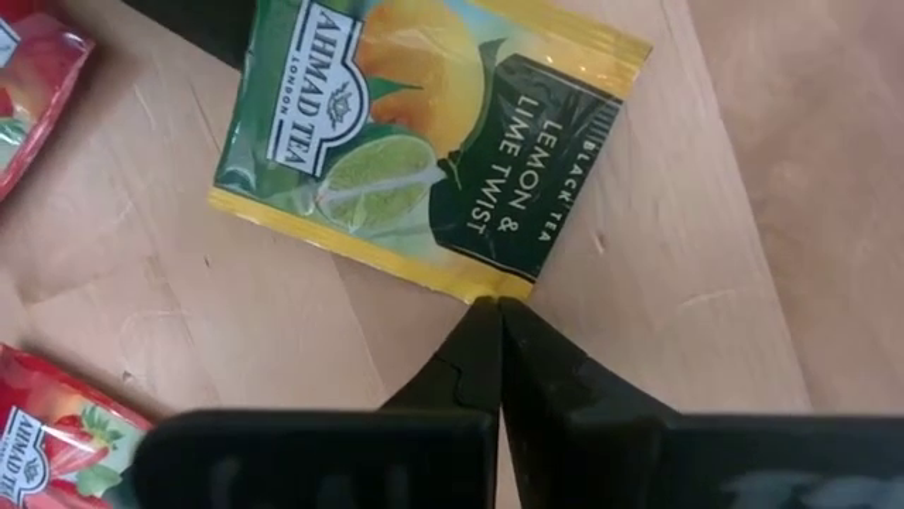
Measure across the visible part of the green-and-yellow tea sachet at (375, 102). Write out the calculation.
Physical span ~ 7.0 cm
Opposite edges: (247, 54), (584, 181)
Span in the image = sqrt((584 - 247)**2 + (181 - 54)**2) = 360 px
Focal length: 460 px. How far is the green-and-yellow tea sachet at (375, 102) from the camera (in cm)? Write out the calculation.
Distance = focal length * physical span / span in the image = 460 * 7.0 / 360 = 8.9 cm
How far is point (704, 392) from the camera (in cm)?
9.9
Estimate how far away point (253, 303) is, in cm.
11.1
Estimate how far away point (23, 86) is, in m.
0.108
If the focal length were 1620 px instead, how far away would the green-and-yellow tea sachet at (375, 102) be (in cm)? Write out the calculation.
Distance = focal length * physical span / span in the image = 1620 * 7.0 / 360 = 31.5 cm
